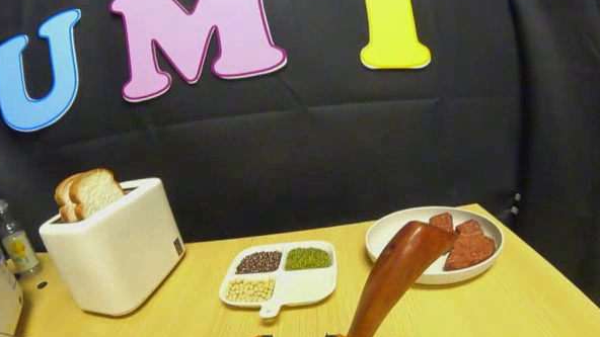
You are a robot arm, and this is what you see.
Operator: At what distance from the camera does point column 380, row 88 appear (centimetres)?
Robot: 62.5 centimetres.
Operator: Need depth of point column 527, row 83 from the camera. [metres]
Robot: 0.608 metres.
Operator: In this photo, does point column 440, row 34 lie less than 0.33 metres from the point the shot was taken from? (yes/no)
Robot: No.
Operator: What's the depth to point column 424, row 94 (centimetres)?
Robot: 63.0 centimetres.
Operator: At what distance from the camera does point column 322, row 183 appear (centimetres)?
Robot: 66.7 centimetres.
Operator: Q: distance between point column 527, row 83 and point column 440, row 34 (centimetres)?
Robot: 25.5 centimetres.
